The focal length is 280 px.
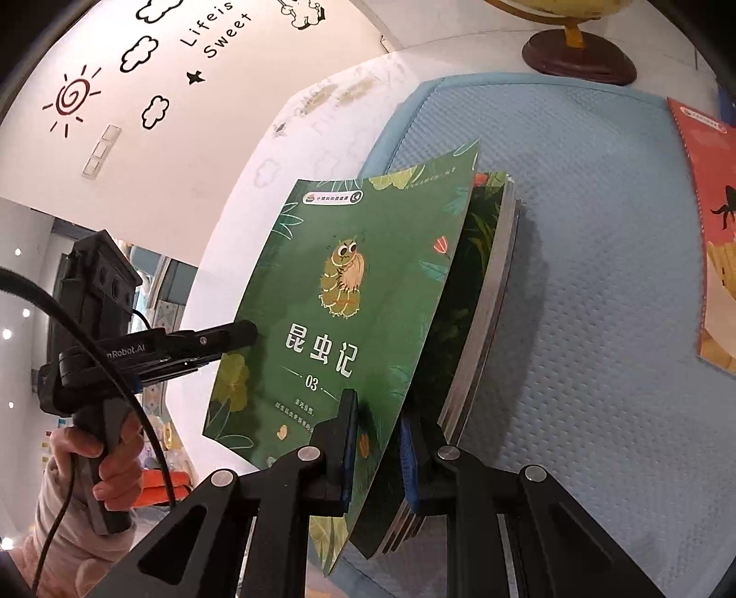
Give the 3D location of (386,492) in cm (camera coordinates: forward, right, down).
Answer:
(13.5, 0.9, 9.2)

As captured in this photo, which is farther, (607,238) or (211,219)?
(211,219)

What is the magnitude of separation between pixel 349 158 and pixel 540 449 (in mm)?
337

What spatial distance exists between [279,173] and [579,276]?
0.43 m

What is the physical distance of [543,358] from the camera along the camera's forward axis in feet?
0.46

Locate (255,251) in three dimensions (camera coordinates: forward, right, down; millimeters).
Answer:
(362, -159, -97)

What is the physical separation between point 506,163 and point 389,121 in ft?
0.54

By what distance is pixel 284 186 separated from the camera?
0.37 m

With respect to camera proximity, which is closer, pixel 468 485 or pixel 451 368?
pixel 468 485

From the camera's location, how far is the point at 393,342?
14.0 cm

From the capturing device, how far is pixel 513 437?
13.7 centimetres

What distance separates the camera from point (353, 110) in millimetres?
334

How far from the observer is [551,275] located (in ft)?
0.48

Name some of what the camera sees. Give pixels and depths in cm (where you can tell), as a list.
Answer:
- red book [709, 239]
- blue mat [598, 230]: 13.0 cm

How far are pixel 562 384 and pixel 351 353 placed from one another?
0.12 metres

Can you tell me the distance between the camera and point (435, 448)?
8.9 cm

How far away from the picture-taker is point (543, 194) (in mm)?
156

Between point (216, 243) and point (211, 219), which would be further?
point (211, 219)
